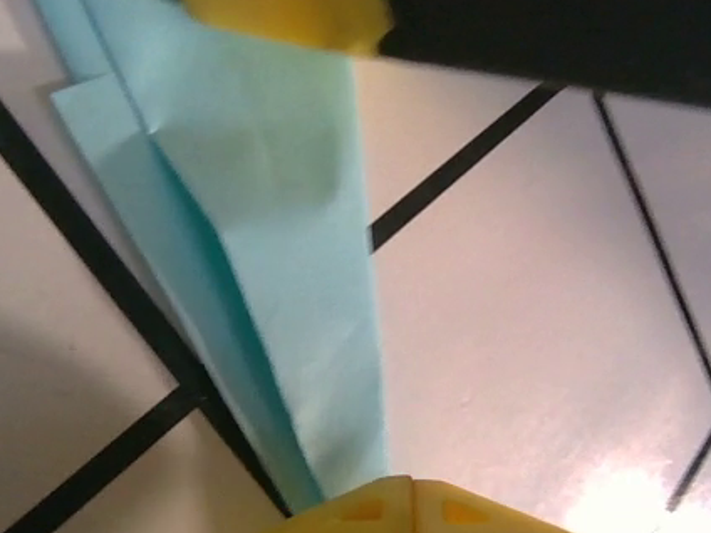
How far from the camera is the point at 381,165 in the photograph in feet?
0.352

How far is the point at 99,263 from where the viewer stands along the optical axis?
8.4 centimetres

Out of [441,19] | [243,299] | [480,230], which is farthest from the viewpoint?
[480,230]

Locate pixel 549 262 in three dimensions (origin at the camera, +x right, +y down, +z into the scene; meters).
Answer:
(0.038, -0.001, 0.129)

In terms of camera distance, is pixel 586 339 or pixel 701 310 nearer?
pixel 586 339

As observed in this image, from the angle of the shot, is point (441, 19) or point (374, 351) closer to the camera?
point (441, 19)

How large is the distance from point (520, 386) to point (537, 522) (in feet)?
0.164

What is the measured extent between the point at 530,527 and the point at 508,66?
2.01 inches

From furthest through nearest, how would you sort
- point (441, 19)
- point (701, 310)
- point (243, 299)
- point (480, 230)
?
point (701, 310) → point (480, 230) → point (243, 299) → point (441, 19)

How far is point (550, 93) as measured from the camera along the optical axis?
129 mm

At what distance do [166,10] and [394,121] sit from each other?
3.8 cm

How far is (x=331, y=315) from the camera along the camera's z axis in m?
0.102

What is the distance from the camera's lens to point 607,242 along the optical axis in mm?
139

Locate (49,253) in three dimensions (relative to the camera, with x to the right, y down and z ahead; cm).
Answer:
(-3.6, -0.1, 8.1)

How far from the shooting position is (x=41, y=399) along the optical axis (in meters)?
0.080

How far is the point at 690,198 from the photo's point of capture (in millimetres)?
157

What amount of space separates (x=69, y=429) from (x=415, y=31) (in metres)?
0.061

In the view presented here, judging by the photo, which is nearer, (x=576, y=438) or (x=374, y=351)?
(x=374, y=351)

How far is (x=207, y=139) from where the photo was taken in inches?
3.60

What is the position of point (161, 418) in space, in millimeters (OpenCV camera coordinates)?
(-25, 20, 88)

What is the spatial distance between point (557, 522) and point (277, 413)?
69mm

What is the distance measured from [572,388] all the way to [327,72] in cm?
7.9

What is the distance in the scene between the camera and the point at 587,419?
0.444 feet
